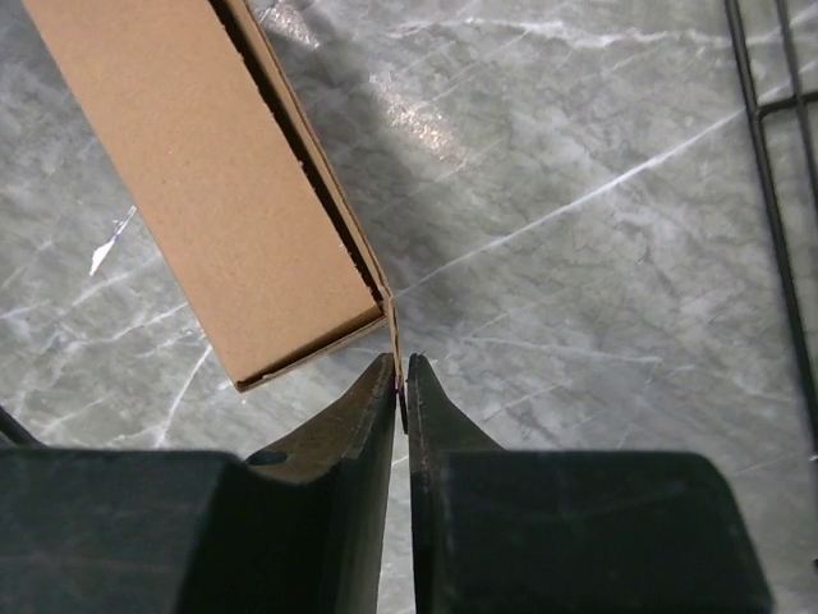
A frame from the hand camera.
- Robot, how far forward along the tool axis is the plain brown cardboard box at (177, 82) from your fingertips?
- 2.6 in
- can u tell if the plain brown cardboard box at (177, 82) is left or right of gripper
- left
